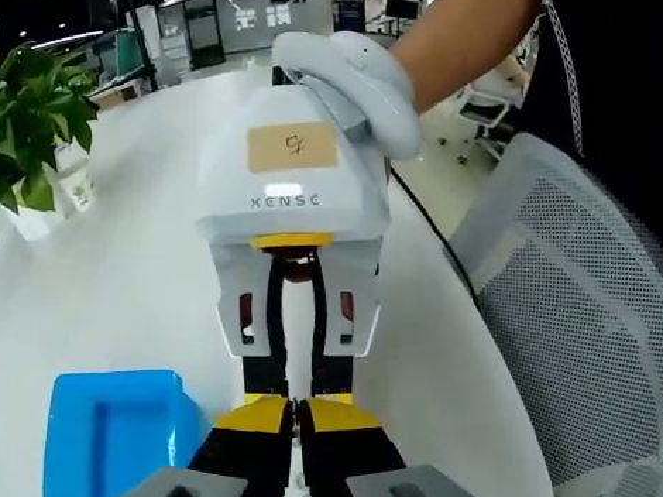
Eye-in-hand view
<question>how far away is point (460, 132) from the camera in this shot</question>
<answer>It's about 2.551m away.</answer>
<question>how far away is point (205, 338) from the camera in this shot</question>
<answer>It's about 0.241m away.</answer>
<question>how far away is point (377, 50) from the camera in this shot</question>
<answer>It's about 0.076m away.</answer>
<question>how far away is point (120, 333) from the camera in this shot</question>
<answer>It's about 0.236m away.</answer>
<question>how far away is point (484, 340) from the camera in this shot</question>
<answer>It's about 0.240m away.</answer>
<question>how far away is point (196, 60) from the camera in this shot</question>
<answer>It's about 4.553m away.</answer>
